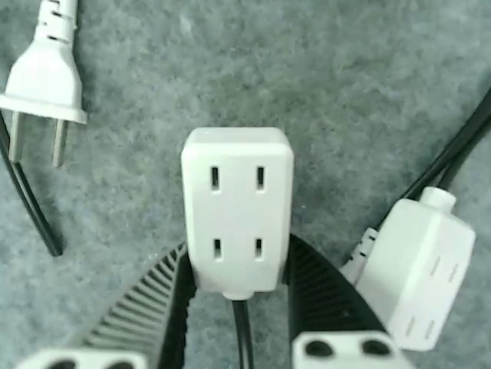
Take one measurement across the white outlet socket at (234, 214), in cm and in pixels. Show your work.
Physical size ~ 3.1 cm
Endpoints: (185, 214), (290, 214)
Size in the image = 290 - 185 = 105 px
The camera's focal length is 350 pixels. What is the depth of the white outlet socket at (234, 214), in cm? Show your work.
Depth = focal length * physical size / size in the image = 350 * 3.1 / 105 = 10.3 cm
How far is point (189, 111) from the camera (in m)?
0.124
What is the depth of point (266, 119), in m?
0.125
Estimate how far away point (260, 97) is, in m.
0.122
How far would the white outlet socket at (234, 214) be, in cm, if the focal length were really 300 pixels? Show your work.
Depth = focal length * physical size / size in the image = 300 * 3.1 / 105 = 8.9 cm
